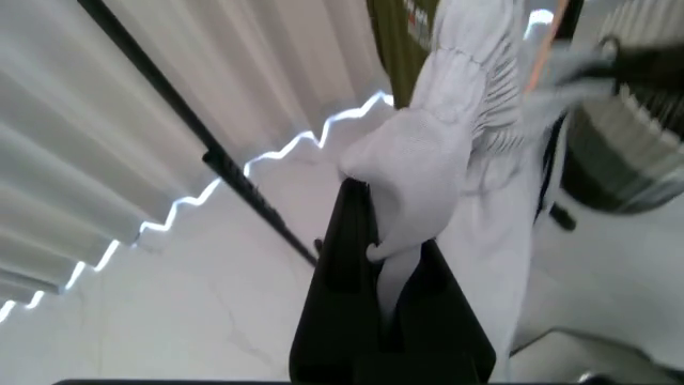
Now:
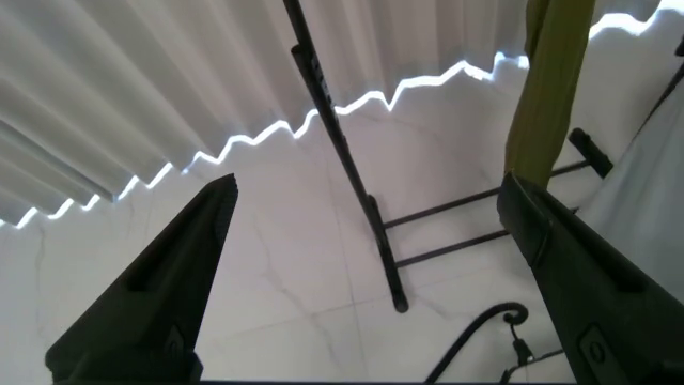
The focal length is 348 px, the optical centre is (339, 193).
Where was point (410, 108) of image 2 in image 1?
[339, 145]
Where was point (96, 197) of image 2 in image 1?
[40, 293]
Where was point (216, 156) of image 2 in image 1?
[163, 223]
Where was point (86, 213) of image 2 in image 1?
[30, 312]
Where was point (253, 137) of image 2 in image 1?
[197, 196]
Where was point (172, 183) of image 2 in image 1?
[121, 260]
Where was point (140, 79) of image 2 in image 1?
[66, 170]
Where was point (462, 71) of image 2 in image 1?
[380, 99]
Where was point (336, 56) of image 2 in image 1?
[259, 109]
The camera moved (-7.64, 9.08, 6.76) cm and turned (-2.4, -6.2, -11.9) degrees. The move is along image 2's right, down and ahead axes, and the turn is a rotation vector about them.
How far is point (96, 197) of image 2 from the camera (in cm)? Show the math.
In image 1: (40, 293)
Lens distortion: small
Corrected for the turn = (40, 293) rotated by (2.4, 6.2, 11.9) degrees = (91, 216)
Parallax in y = 216 − 197 = 19 px
Pixels from centre = 216 − 193 = 23 px
Depth = (focal length × move down − pixels from centre × move ahead) ÷ parallax = (348 × 9.08 − 23 × 6.76) ÷ 19 = (3159.84 − 155.48) ÷ 19 = 3004.36 ÷ 19 = 158.1 cm
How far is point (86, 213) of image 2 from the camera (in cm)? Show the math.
In image 1: (30, 312)
Lens distortion: small
Corrected for the turn = (30, 312) rotated by (2.4, 6.2, 11.9) degrees = (80, 231)
Parallax in y = 231 − 213 = 18 px
Pixels from centre = 231 − 193 = 38 px
Depth = (focal length × move down − pixels from centre × move ahead) ÷ parallax = (348 × 9.08 − 38 × 6.76) ÷ 18 = (3159.84 − 256.88) ÷ 18 = 2902.96 ÷ 18 = 161.3 cm
